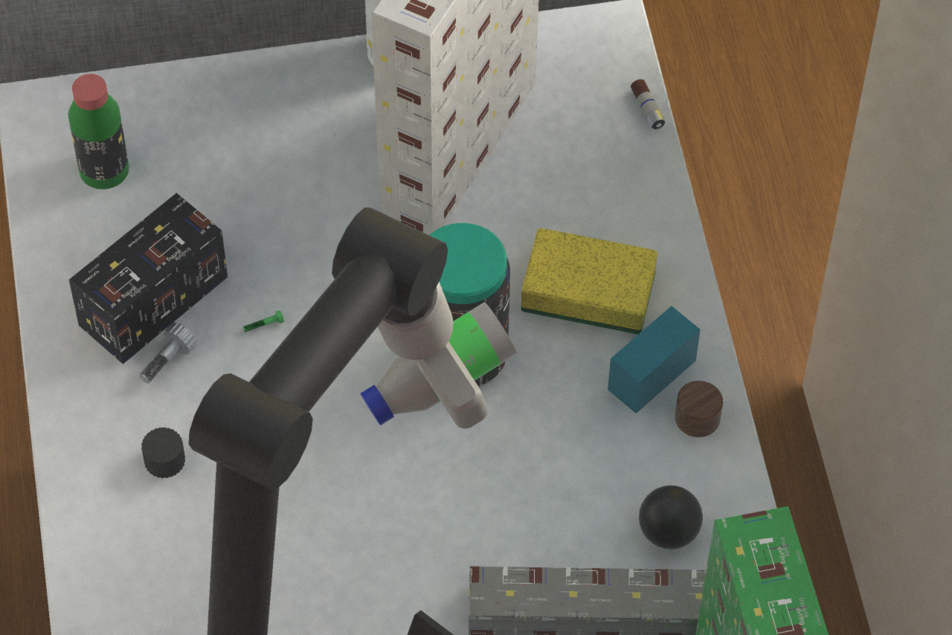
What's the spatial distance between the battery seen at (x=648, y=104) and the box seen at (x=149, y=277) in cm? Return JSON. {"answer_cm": 50}
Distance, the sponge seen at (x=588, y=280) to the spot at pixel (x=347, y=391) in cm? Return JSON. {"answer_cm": 23}
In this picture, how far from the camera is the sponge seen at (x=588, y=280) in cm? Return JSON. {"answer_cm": 243}
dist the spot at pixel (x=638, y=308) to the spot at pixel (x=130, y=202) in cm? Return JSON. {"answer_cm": 47}
